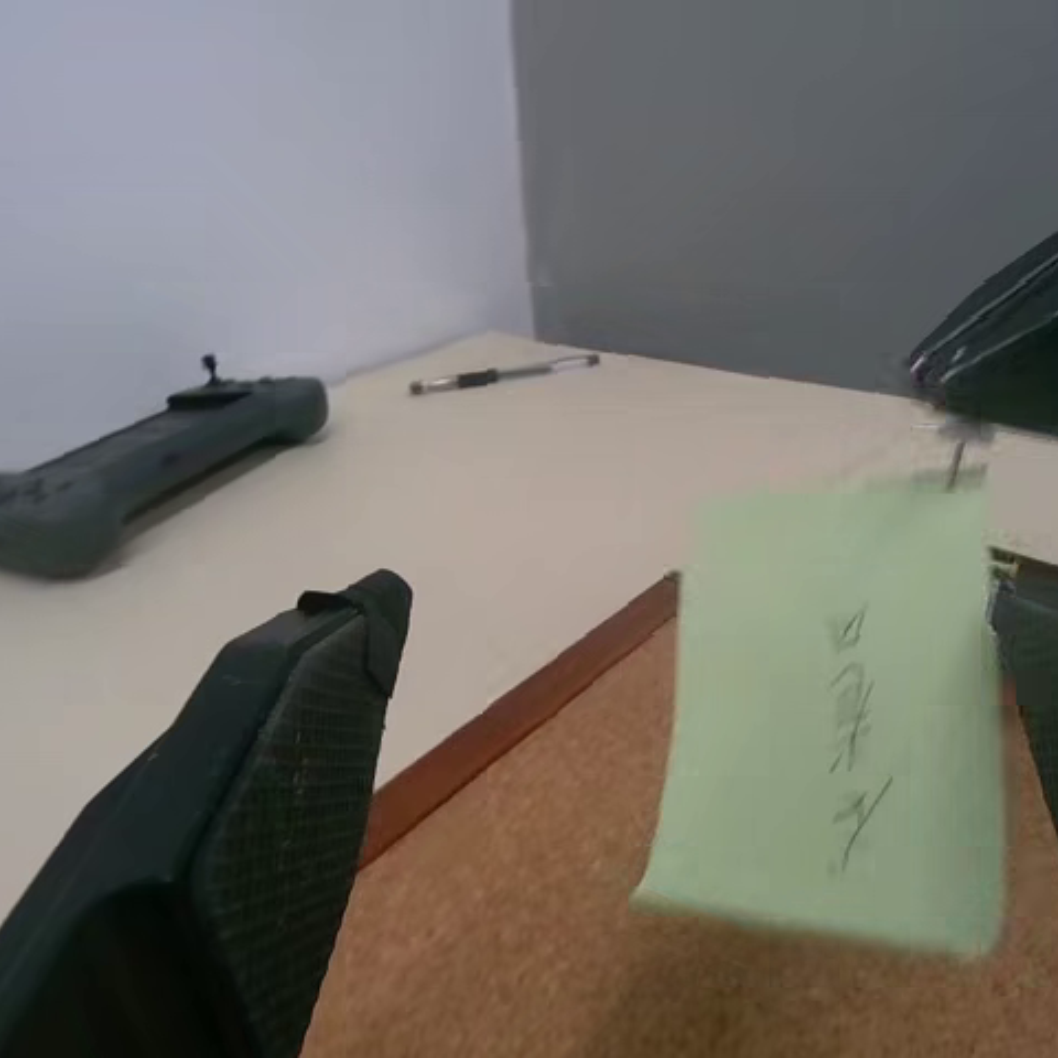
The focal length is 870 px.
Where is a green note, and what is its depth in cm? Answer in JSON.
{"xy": [832, 794], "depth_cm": 11.6}
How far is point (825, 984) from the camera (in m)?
0.185
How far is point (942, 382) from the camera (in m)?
0.115
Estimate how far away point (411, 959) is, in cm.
19.5
